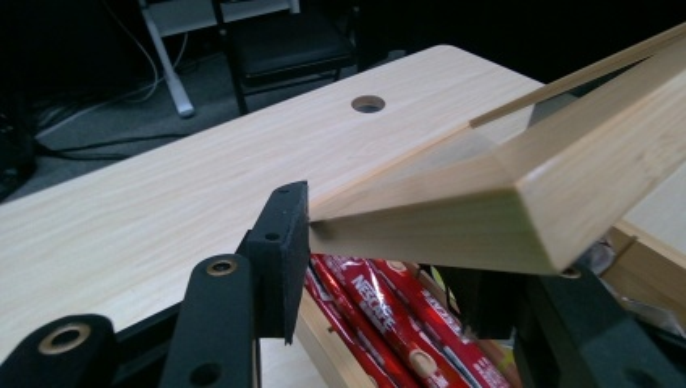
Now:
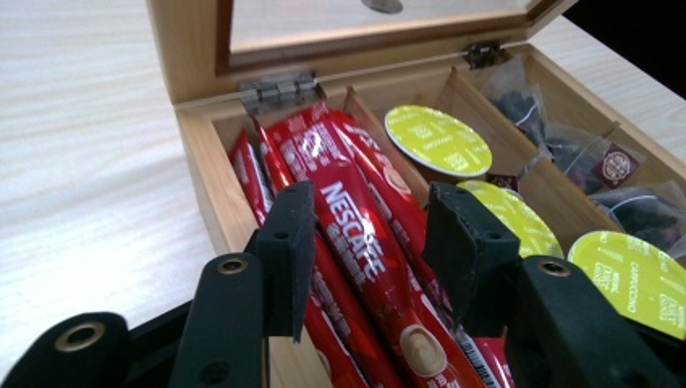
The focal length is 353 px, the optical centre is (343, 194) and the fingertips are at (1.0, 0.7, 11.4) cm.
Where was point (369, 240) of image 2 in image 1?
[383, 307]
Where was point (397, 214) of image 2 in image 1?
[398, 286]
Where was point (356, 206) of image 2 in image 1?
[373, 287]
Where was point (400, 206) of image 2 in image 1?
[399, 280]
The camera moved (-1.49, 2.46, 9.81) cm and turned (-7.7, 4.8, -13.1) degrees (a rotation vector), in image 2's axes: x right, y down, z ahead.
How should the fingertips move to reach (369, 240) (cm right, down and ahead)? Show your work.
In image 1: (383, 307)
Lens distortion: small
With the camera's turn undone = (383, 307) rotated by (7.7, -4.8, 13.1) degrees = (332, 259)
Parallax in x = 332 - 369 = -37 px
Pixels from centre = 332 - 343 = -11 px
Depth = (focal length × move right - pixels from centre × move ahead) / parallax = (353 × (-1.49) - (-11) × 9.81) / (-37) = (-525.97 - (-107.91)) / (-37) = -418.06 / (-37) = 11.3 cm
Right of the camera = (x - centre x) × depth / focal length = (369 - 343) × 11.3 / 353 = 0.8 cm
Down from the camera = (y - centre y) × depth / focal length = (240 - 194) × 11.3 / 353 = 1.5 cm
From the fingertips = (right, down, depth) - fingertips = (0.8, 1.5, 11.3) - (1.0, 0.7, 11.4) = (-0.2, 0.8, -0.1) cm
Between the fingers? yes
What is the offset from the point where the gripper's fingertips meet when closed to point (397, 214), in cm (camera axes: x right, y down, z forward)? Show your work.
In image 1: (398, 286)
Lens distortion: small
With the camera's turn undone = (398, 286) rotated by (7.7, -4.8, 13.1) degrees = (351, 243)
Parallax in x = 351 - 397 = -46 px
Pixels from centre = 351 - 343 = 8 px
Depth = (focal length × move right - pixels from centre × move ahead) / parallax = (353 × (-1.49) - 8 × 9.81) / (-46) = (-525.97 - 78.48) / (-46) = -604.45 / (-46) = 13.1 cm
Right of the camera = (x - centre x) × depth / focal length = (397 - 343) × 13.1 / 353 = 2.0 cm
Down from the camera = (y - centre y) × depth / focal length = (214 - 194) × 13.1 / 353 = 0.7 cm
From the fingertips = (right, down, depth) - fingertips = (2.0, 0.7, 13.1) - (1.0, 0.7, 11.4) = (1.0, 0.0, 1.7) cm
Between the fingers? no
